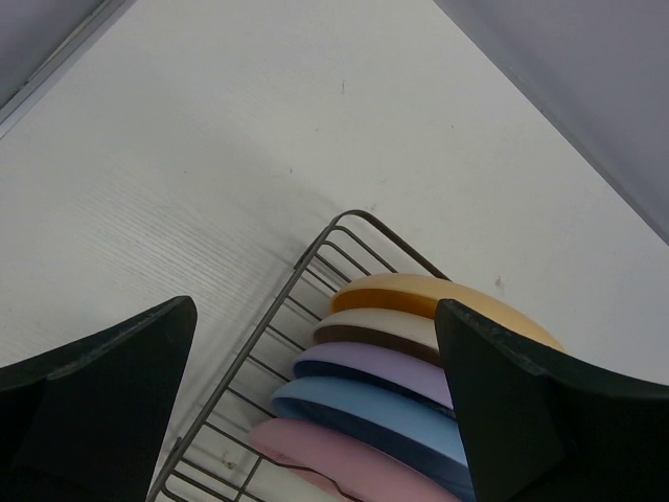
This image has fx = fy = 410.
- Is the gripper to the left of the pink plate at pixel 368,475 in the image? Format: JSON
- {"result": true}
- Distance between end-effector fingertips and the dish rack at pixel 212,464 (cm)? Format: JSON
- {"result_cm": 25.3}
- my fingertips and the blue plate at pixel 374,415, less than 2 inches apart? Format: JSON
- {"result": false}
